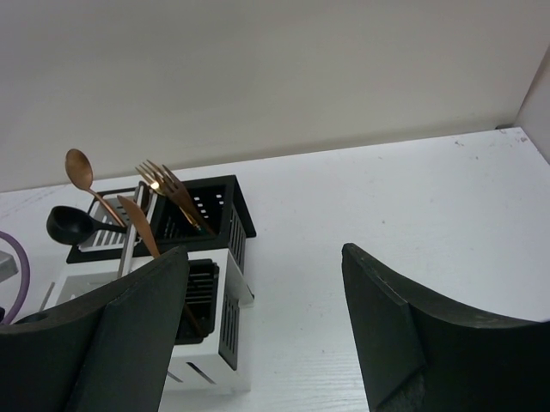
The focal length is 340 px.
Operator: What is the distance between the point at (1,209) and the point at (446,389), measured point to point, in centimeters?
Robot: It's about 82.5 centimeters.
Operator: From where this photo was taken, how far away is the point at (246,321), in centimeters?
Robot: It's about 43.3 centimeters away.
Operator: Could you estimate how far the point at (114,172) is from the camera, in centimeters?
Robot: 65.7 centimeters or so.
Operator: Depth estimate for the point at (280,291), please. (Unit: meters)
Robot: Roughly 0.452 meters from the viewpoint.
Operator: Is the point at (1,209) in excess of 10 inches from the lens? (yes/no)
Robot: Yes
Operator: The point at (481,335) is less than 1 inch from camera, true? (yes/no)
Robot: No
